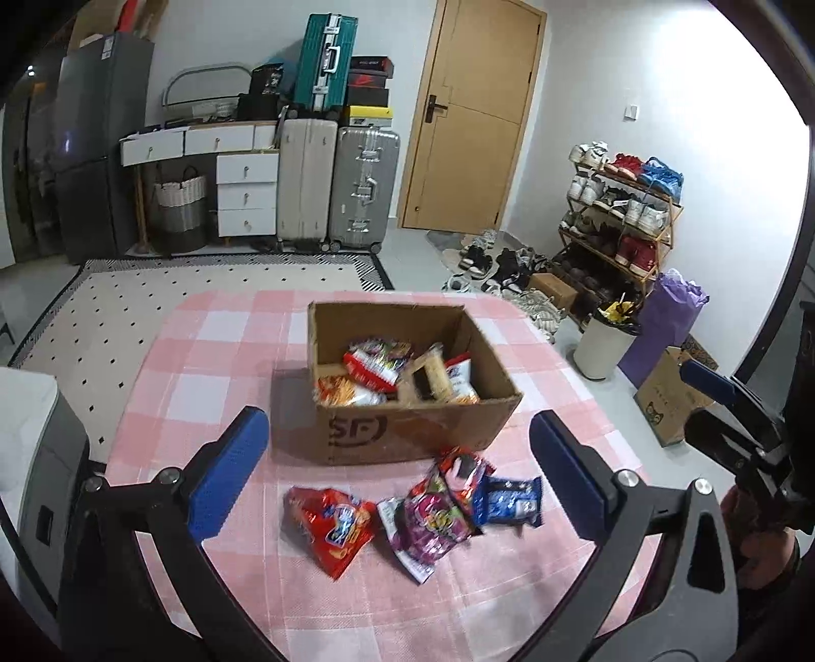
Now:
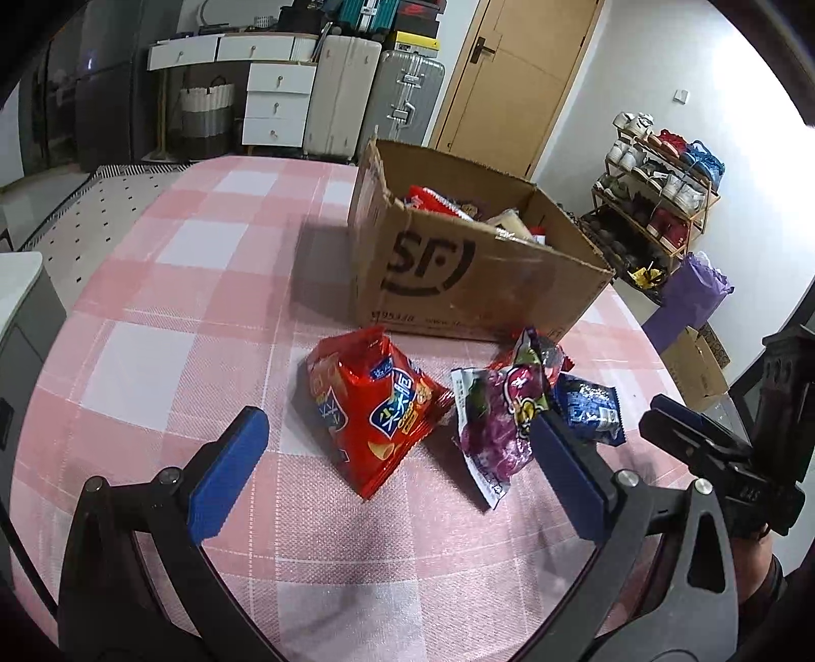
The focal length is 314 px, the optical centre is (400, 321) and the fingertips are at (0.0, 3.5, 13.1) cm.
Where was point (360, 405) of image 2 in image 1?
[319, 532]
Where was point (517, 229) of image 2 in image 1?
[436, 370]
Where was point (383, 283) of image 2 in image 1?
[329, 443]
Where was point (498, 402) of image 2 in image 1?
[412, 520]
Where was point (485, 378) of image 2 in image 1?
[403, 504]
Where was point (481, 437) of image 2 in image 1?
[408, 539]
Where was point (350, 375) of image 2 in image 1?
[310, 515]
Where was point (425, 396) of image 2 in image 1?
[364, 518]
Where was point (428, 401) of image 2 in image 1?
[367, 520]
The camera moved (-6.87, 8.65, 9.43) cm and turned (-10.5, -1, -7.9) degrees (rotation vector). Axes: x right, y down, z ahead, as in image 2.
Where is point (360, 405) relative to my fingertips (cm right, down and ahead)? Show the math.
Same point in image 1: (319, 532)
Lens distortion: too large to triangulate
Depth by eye ~ 16.7 cm
Right of the camera ~ -2.2 cm
Down from the camera ~ 4.6 cm
From the fingertips = (right, down, depth) - fingertips = (-2.2, 4.6, 16.7) - (0.0, 3.5, 13.1) = (-2.2, 1.1, 3.6) cm
Between the fingers? no
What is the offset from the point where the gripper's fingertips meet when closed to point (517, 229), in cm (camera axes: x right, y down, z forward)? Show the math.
Same point in image 1: (436, 370)
Lens distortion: too large to triangulate
Depth by eye ~ 28.9 cm
Right of the camera ~ 11.6 cm
Down from the camera ~ -9.2 cm
From the fingertips = (right, down, depth) - fingertips = (11.6, -9.2, 28.9) - (0.0, 3.5, 13.1) = (11.6, -12.7, 15.8) cm
Between the fingers? no
